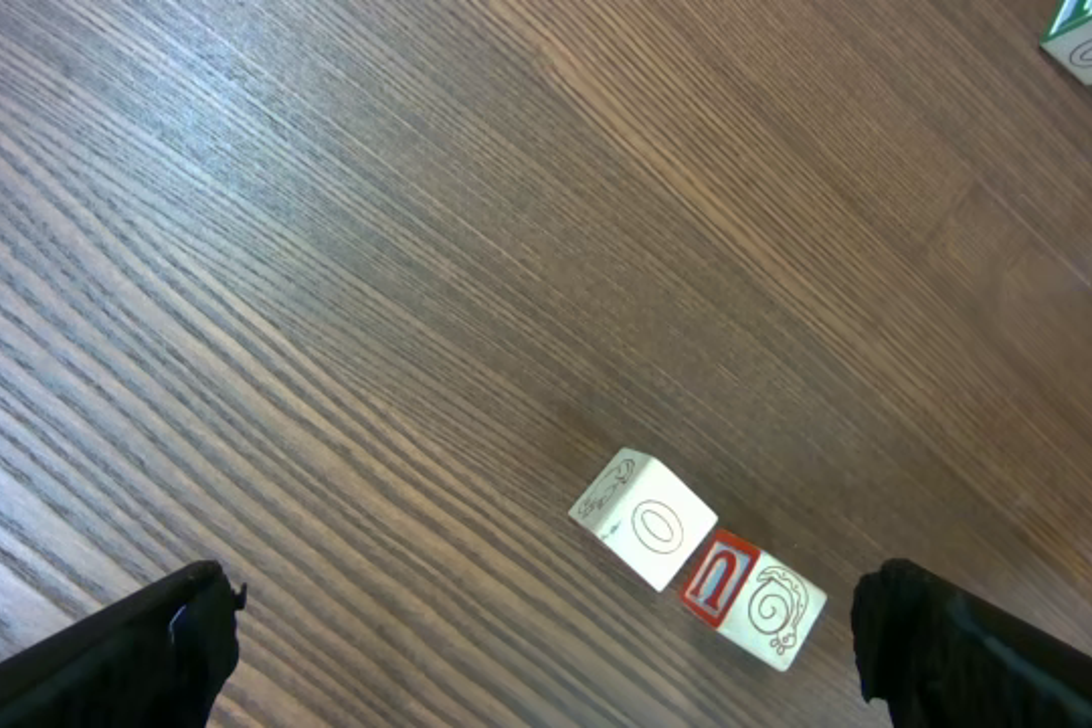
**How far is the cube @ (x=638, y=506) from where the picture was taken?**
19.8 cm.

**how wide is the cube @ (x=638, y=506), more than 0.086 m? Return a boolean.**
False

